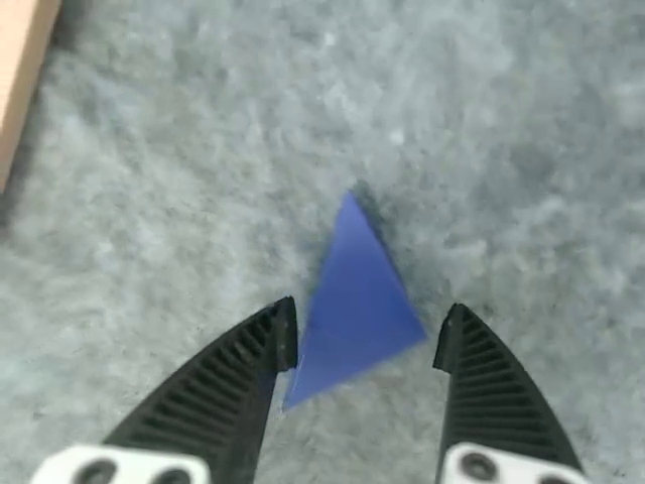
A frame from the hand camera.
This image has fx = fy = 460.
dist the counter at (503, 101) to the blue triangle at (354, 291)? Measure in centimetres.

around 7 cm

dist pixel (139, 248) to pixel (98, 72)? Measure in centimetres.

around 5 cm

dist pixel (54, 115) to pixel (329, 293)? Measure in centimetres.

around 9 cm

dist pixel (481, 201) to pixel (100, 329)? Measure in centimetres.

around 12 cm

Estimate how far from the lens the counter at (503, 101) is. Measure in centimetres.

around 12 cm

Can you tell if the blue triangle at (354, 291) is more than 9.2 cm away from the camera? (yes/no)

yes

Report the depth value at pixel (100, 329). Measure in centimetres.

around 14 cm

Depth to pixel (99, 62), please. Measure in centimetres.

around 12 cm

